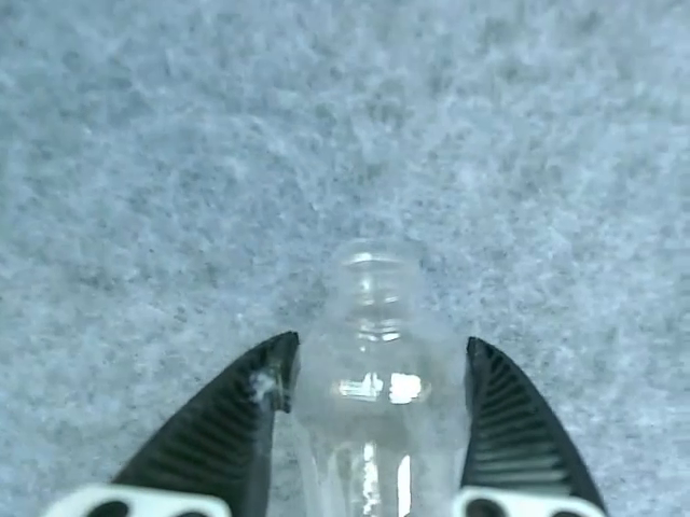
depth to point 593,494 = 8 cm
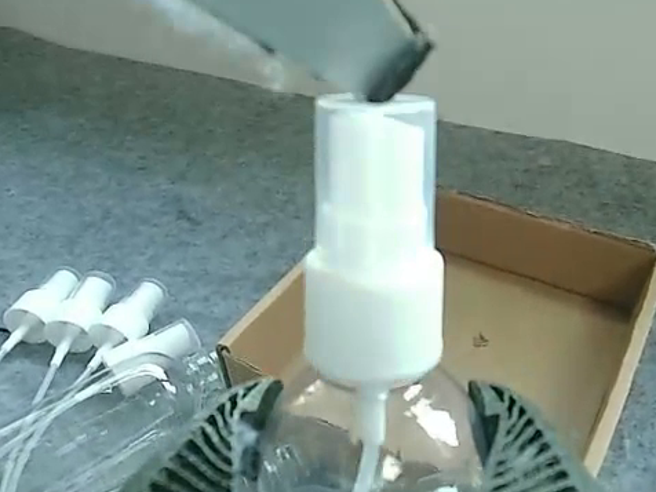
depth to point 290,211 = 41 cm
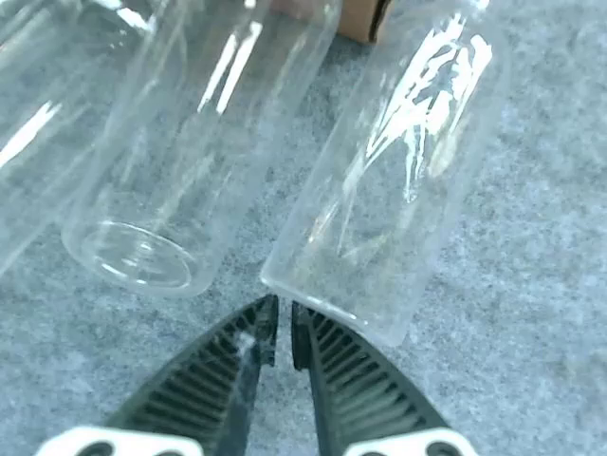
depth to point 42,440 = 13 cm
